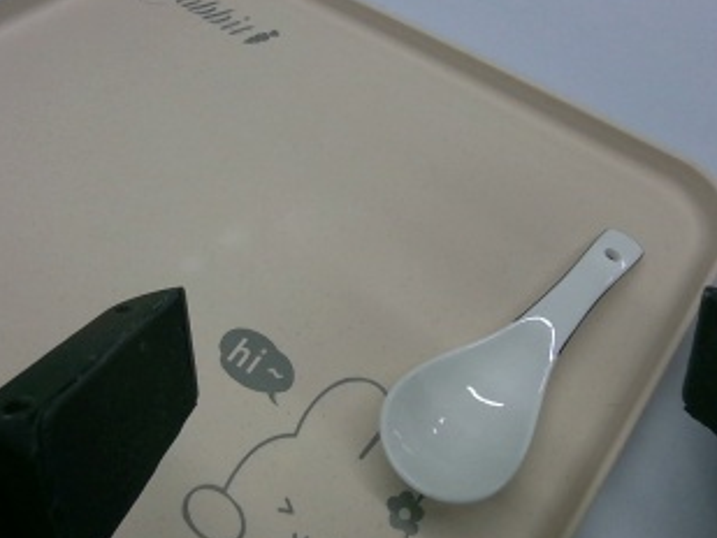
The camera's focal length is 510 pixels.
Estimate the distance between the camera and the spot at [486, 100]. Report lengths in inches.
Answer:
The spot at [486, 100] sits 9.8 in from the camera.
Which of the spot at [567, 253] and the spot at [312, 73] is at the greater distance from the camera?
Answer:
Given the spot at [567, 253] and the spot at [312, 73], the farther one from the lens is the spot at [312, 73].
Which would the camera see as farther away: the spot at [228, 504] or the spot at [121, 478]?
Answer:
Measured from the camera, the farther of the spot at [228, 504] and the spot at [121, 478] is the spot at [228, 504].
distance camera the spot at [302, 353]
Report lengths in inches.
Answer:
The z-distance from the camera to the spot at [302, 353] is 7.2 in.
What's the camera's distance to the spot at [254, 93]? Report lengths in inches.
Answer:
From the viewpoint of this photo, the spot at [254, 93] is 10.1 in away.
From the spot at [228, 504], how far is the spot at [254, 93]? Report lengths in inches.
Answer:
distance from the spot at [228, 504] to the spot at [254, 93] is roughly 7.5 in
